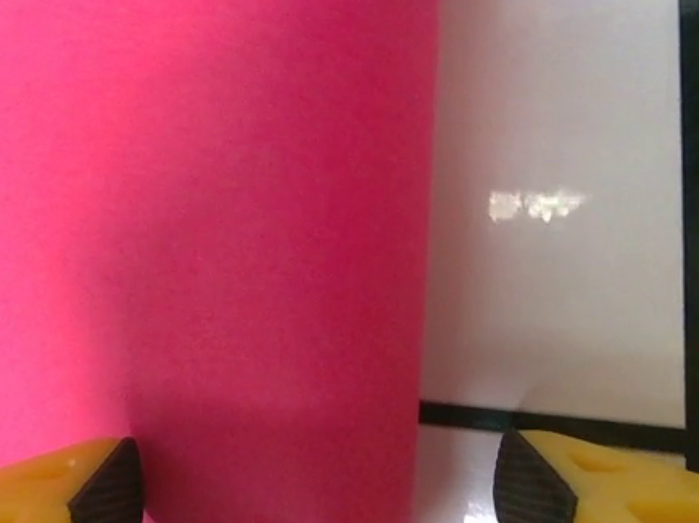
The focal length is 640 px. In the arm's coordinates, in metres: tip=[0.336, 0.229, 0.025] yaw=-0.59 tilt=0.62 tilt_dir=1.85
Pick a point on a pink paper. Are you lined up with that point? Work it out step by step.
Pink paper: at (153, 53)
Going straight down, the gripper lands at: (332, 457)
Error right in the picture ≈ -0.020 m
Error up in the picture ≈ 0.060 m
Picture right, in the arm's axes = (cos(yaw), sin(yaw)) = (cos(-0.59), sin(-0.59)) = (0.831, -0.556)
Picture up, in the arm's axes = (-sin(yaw), cos(yaw)) = (0.556, 0.831)
Move = error right × picture right + error up × picture up = -0.020 × (0.831, -0.556) + 0.060 × (0.556, 0.831) = (0.017, 0.061) m
New position = tip + move = (0.336, 0.229) + (0.017, 0.061) = (0.353, 0.290) m
Length of the move = √(0.017² + 0.061²) = 0.063 m
Lined up (within 0.02 m)? 0.063 ≥ 0.02, so no
